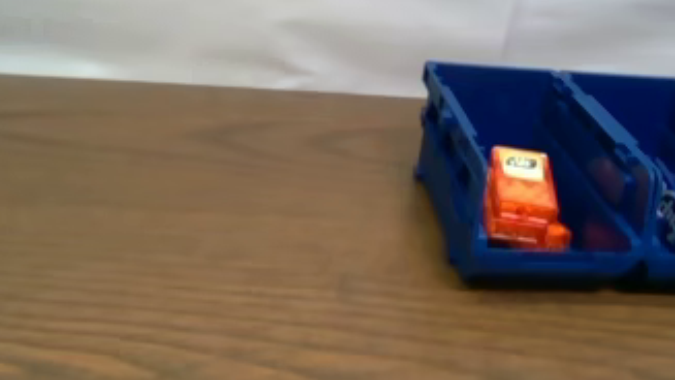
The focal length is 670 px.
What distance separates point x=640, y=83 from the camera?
Somewhere near 50.4 cm.
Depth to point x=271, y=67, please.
Somewhere near 60.6 cm.
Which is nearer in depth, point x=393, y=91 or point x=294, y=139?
Point x=294, y=139 sits closer.
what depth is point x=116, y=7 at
Roughly 56.7 cm from the viewpoint.
